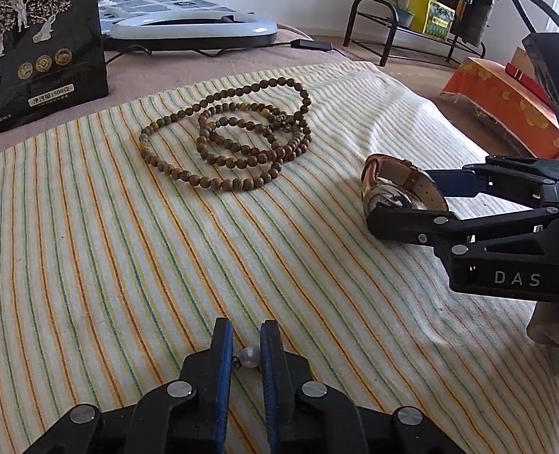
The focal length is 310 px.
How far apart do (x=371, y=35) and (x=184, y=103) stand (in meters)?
2.248

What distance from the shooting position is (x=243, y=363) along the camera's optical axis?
11.7cm

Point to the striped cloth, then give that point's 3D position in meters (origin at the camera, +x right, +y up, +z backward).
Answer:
[50, 254], at (-0.118, -0.012, -0.130)

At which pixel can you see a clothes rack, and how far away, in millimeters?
(390, 35), 1429 millimeters

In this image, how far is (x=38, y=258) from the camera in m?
0.127

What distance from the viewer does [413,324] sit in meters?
0.146

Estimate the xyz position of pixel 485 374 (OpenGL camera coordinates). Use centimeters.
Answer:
(11.6, -7.7, -13.1)

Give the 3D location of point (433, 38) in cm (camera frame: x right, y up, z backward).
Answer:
(109.4, 130.0, -167.8)

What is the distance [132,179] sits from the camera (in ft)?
0.570

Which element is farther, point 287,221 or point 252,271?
point 287,221

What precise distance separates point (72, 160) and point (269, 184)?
136 millimetres

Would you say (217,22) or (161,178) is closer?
(161,178)

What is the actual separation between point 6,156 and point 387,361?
0.951 feet

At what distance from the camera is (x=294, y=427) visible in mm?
67

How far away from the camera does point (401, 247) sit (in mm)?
179

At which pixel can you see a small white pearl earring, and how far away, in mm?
(250,356), 117 mm

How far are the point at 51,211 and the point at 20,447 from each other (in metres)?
0.131

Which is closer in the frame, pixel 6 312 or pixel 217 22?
pixel 6 312

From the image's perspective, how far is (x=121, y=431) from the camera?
60mm

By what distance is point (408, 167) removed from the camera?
7.71 inches
